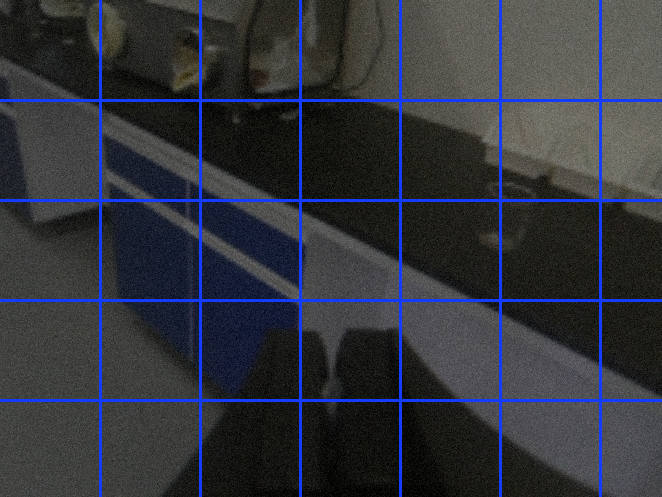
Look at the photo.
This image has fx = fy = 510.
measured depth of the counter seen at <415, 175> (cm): 109
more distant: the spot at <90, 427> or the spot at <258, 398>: spot at <90, 427>
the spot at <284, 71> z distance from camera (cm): 139
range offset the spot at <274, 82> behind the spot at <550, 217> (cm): 40
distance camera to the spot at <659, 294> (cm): 75
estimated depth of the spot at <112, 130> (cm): 137
